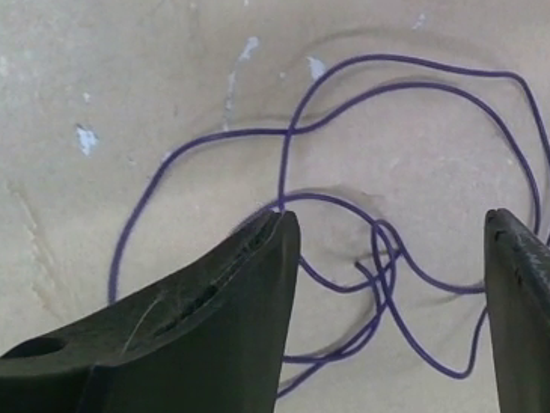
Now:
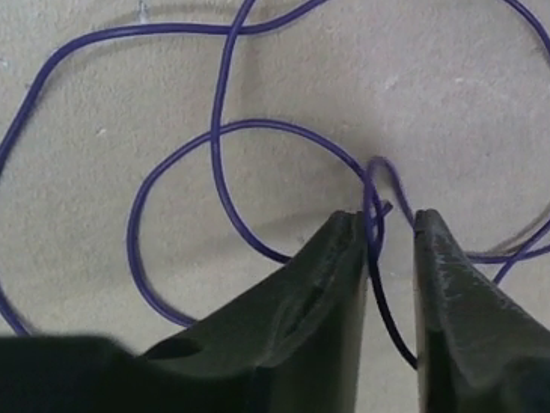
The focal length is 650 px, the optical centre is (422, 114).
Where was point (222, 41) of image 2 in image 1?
[281, 139]
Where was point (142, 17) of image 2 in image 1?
[225, 126]
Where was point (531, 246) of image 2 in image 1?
hidden
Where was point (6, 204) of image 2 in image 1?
[129, 263]
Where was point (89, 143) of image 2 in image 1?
[187, 217]
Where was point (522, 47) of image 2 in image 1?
[485, 132]
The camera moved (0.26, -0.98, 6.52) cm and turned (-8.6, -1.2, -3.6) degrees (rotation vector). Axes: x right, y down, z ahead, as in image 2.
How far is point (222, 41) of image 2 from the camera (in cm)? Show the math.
In image 1: (281, 139)
Lens distortion: small
Corrected for the turn = (281, 139) rotated by (8.6, 1.2, 3.6) degrees = (296, 33)
Shift in x = 296 - 222 = 74 px
Pixels from centre = 296 - 422 = -126 px
Depth = (focal length * move right - pixels from centre * move ahead) / shift = (650 * 0.26 - (-126) * 6.52) / 74 = (169 - (-821.52)) / 74 = 990.52 / 74 = 13.4 cm
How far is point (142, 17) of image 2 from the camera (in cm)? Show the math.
In image 1: (225, 126)
Lens distortion: small
Corrected for the turn = (225, 126) rotated by (8.6, 1.2, 3.6) degrees = (241, 16)
Shift in x = 241 - 142 = 99 px
Pixels from centre = 241 - 422 = -181 px
Depth = (focal length * move right - pixels from centre * move ahead) / shift = (650 * 0.26 - (-181) * 6.52) / 99 = (169 - (-1180.12)) / 99 = 1349.12 / 99 = 13.6 cm
